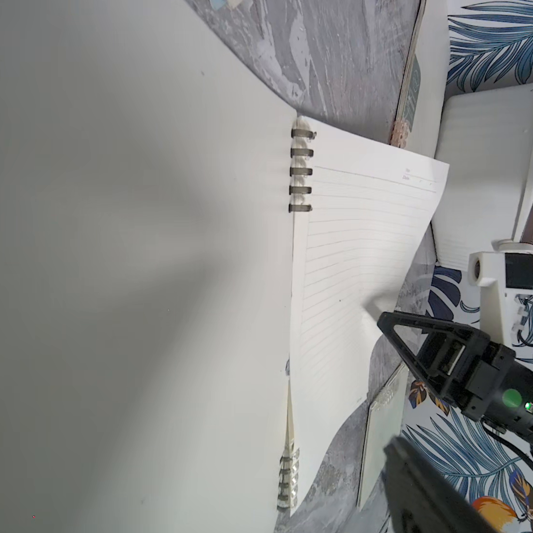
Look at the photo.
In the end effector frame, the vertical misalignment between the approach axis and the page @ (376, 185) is 0.8 inches up.
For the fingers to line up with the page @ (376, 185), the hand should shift 3.7 inches to the right.
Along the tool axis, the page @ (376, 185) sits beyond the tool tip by 9.5 inches.
